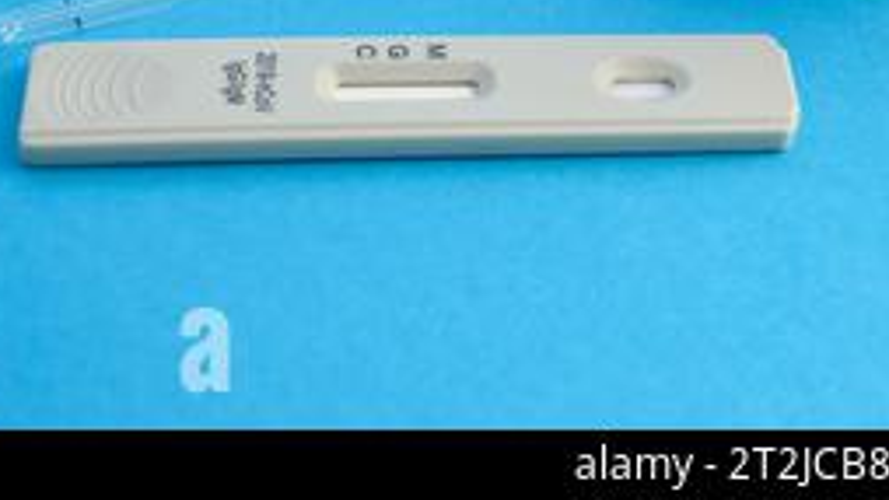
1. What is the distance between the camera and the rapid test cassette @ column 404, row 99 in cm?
30.0cm
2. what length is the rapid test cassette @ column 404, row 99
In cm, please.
7.0cm
